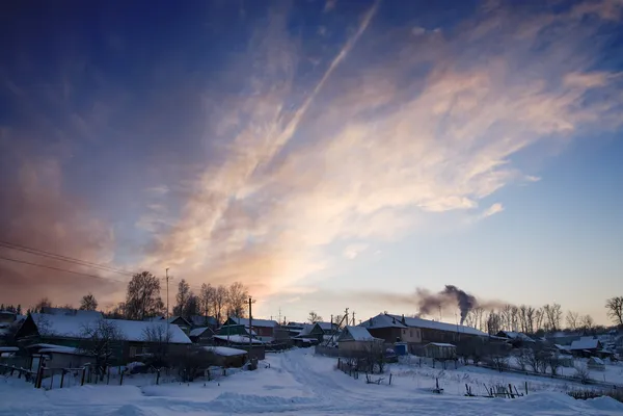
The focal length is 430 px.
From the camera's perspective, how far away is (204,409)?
76.5 feet

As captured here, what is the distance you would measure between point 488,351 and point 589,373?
522 inches

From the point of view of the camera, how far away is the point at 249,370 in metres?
48.4

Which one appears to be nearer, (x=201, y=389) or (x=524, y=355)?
(x=201, y=389)

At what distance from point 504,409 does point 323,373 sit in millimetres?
25736

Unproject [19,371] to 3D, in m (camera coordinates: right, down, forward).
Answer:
(-24.03, 13.45, 35.69)

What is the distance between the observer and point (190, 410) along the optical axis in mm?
22734

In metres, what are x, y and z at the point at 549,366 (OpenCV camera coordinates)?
(35.17, 23.37, 64.06)

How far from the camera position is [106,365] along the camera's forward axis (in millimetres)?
39938

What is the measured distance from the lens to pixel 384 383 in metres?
38.4

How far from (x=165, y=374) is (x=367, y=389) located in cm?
1924

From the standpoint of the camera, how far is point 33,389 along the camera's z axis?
27.7 meters

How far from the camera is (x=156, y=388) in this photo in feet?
106

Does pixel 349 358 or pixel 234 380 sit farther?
pixel 349 358

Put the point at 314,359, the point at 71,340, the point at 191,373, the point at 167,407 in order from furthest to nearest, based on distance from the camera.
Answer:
the point at 314,359, the point at 71,340, the point at 191,373, the point at 167,407

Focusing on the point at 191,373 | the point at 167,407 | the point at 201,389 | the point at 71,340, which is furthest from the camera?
the point at 71,340

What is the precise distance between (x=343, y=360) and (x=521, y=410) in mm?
35417

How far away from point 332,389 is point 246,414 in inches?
569

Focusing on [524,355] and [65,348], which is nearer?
[65,348]

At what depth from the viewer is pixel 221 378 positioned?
41.7 m

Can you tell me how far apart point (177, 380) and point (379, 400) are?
64.5 feet

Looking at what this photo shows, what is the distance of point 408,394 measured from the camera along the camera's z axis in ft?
102

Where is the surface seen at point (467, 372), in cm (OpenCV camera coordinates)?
(2001, 2107, 5556)
